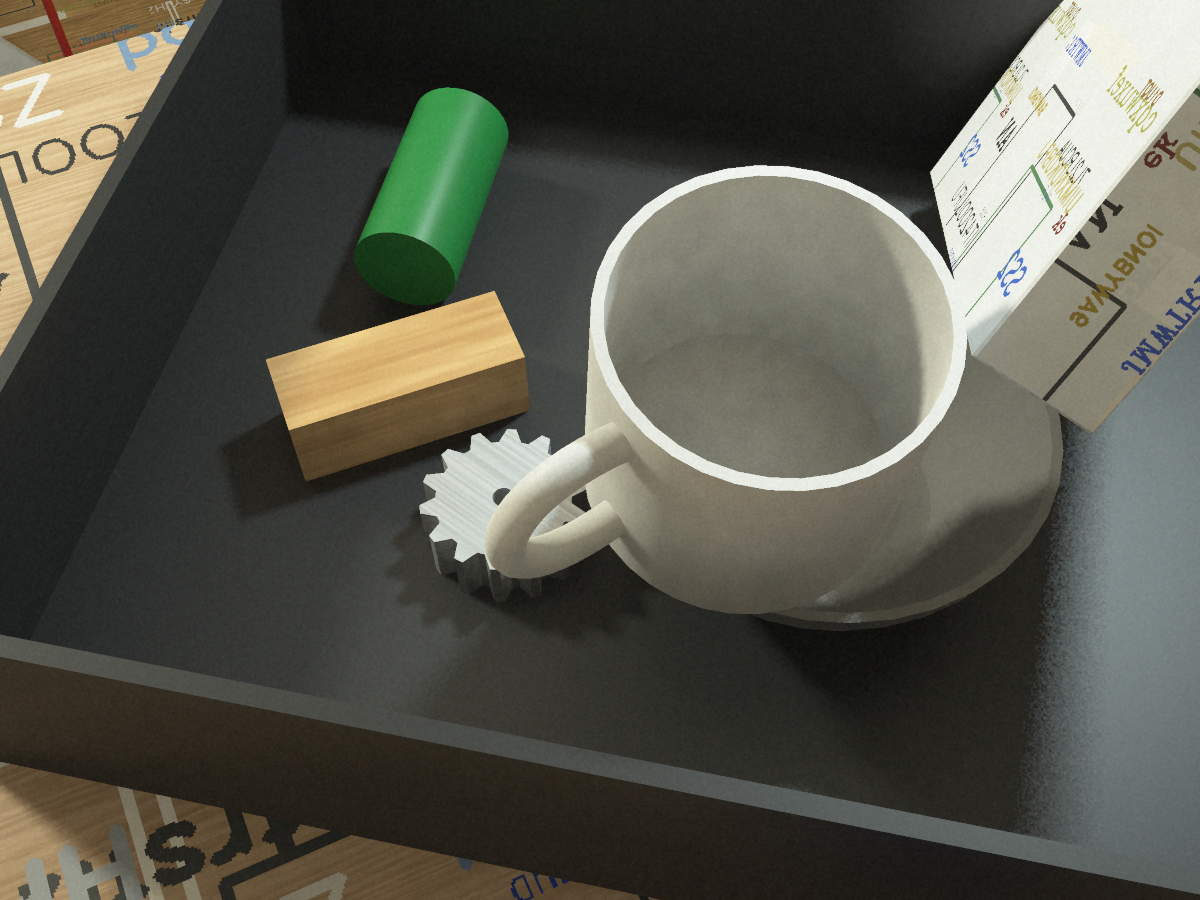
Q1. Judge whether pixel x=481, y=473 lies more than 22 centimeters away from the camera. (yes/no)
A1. yes

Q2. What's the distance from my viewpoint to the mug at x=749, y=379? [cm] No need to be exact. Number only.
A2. 42

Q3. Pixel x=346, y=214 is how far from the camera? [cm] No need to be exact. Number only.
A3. 54

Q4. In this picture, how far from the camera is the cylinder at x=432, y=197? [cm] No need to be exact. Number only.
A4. 49

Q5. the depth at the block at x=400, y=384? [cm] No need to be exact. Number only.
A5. 46

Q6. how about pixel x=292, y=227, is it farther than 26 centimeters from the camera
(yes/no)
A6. yes

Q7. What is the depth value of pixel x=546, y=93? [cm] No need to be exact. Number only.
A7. 57

